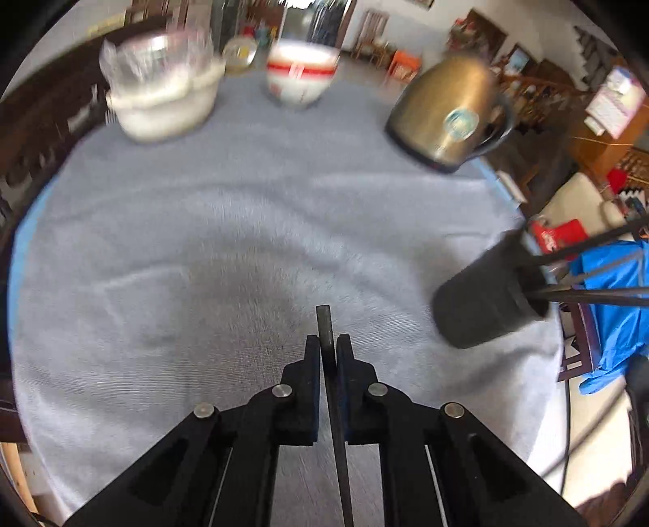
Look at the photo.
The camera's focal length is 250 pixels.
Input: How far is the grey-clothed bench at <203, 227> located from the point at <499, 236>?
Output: approximately 0.417 meters
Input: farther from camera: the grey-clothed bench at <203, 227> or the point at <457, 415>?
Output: the grey-clothed bench at <203, 227>
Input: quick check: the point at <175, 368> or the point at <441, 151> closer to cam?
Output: the point at <175, 368>
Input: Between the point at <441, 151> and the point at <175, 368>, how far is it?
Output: approximately 0.430 meters
